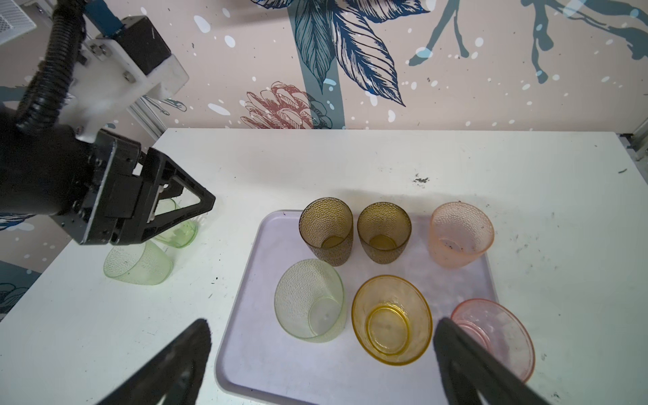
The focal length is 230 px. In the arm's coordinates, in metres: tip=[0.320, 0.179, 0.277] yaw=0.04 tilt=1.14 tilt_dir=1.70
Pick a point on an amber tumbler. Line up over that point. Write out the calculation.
Amber tumbler: pixel (327, 217)
Going straight down, the gripper lands at: (362, 370)
Error right in the picture ≈ -0.030 m
Error up in the picture ≈ 0.186 m
Picture right, in the arm's axes = (cos(yaw), sin(yaw)) = (cos(0.04), sin(0.04)) = (0.999, 0.040)
Picture up, in the arm's axes = (-sin(yaw), cos(yaw)) = (-0.040, 0.999)
Move = error right · picture right + error up · picture up = -0.030 · (0.999, 0.040) + 0.186 · (-0.040, 0.999) = (-0.037, 0.185) m
Target = tip + move = (0.320, 0.179) + (-0.037, 0.185) = (0.283, 0.364) m
Distance to move = √((-0.037)² + 0.185²) = 0.189 m
Already lined up (within 0.02 m)? 0.189 ≥ 0.02, so no
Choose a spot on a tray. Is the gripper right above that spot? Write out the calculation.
Tray: pixel (271, 367)
Going straight down, the gripper lands at: (362, 370)
Error right in the picture ≈ -0.126 m
Error up in the picture ≈ 0.005 m
Picture right, in the arm's axes = (cos(yaw), sin(yaw)) = (cos(0.04), sin(0.04)) = (0.999, 0.040)
Picture up, in the arm's axes = (-sin(yaw), cos(yaw)) = (-0.040, 0.999)
Move = error right · picture right + error up · picture up = -0.126 · (0.999, 0.040) + 0.005 · (-0.040, 0.999) = (-0.126, 0.000) m
Target = tip + move = (0.320, 0.179) + (-0.126, 0.000) = (0.194, 0.179) m
Distance to move = √((-0.126)² + 0.000²) = 0.126 m
Lined up (within 0.02 m)? 0.126 ≥ 0.02, so no
